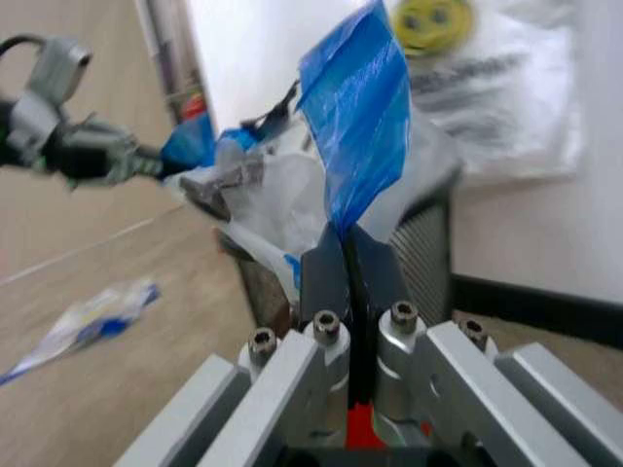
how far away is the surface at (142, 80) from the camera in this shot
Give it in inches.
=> ~79.4 inches
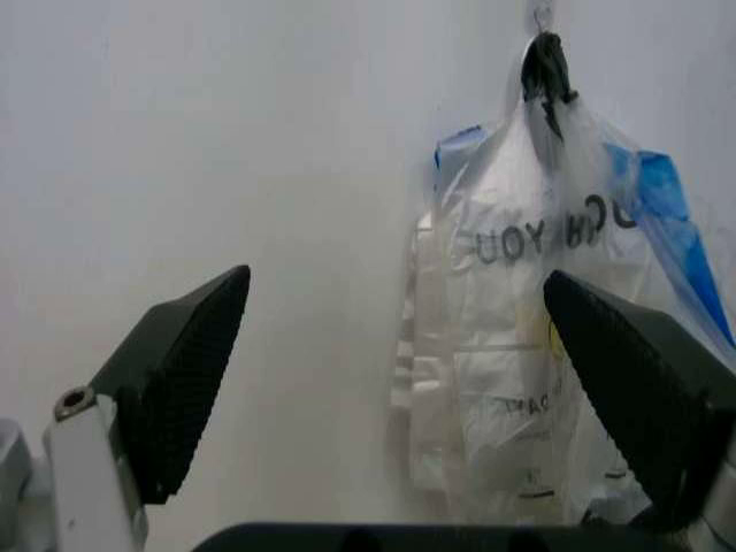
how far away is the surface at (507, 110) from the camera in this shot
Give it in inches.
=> ~18.1 inches
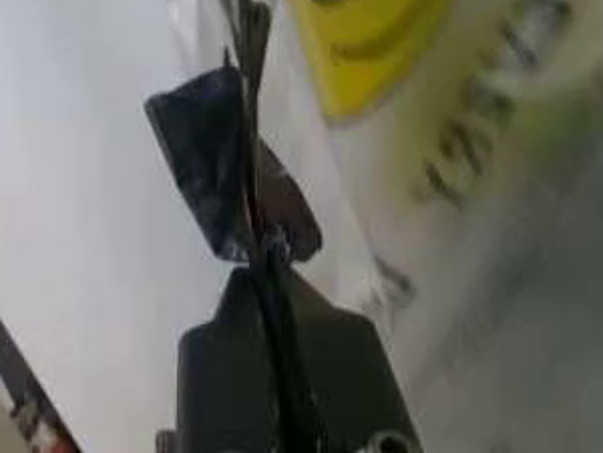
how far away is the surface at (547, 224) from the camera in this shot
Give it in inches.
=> ~11.9 inches
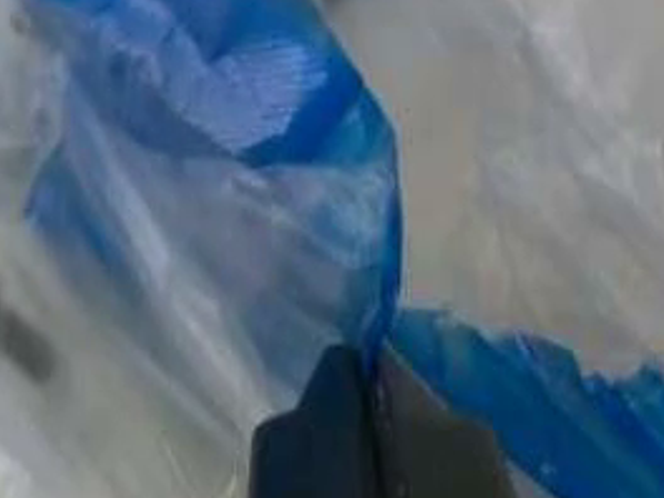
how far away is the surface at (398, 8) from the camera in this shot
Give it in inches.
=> ~8.5 inches
